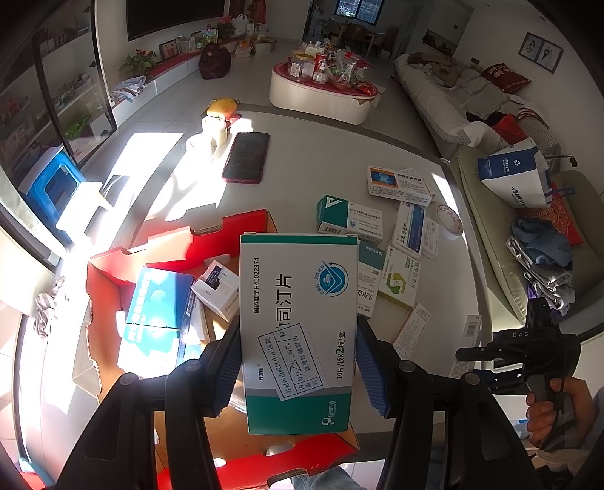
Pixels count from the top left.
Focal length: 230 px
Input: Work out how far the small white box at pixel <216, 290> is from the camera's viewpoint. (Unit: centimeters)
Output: 23.3 centimetres.
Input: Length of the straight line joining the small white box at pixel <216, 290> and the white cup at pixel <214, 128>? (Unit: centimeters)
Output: 35.0 centimetres.
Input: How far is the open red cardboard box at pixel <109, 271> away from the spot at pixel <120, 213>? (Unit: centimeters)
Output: 96.1 centimetres.
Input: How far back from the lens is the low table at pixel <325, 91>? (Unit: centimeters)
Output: 111.7 centimetres.
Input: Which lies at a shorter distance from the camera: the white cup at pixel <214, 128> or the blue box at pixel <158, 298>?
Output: The blue box.
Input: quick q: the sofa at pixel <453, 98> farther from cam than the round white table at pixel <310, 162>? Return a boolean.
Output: True
